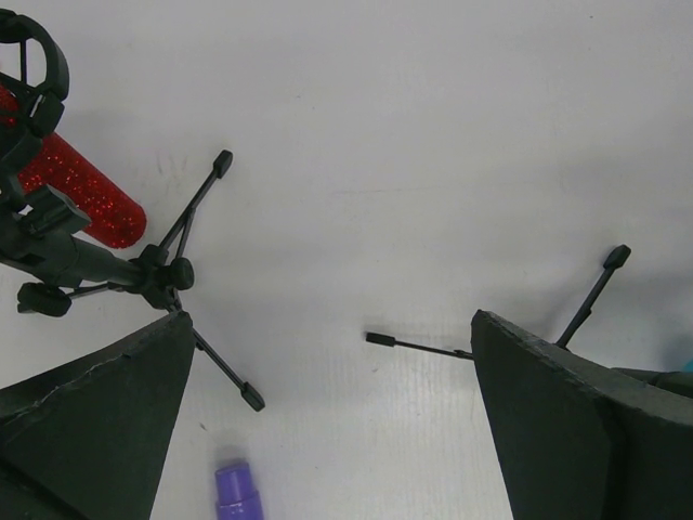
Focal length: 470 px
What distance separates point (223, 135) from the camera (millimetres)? approx. 385 mm
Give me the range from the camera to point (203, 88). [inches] approx. 15.4 in
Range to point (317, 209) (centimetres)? approx. 37.6 cm
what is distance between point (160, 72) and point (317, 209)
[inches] approx. 7.1 in
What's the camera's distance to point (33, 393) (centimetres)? approx. 8.0 cm
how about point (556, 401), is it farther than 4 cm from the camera yes
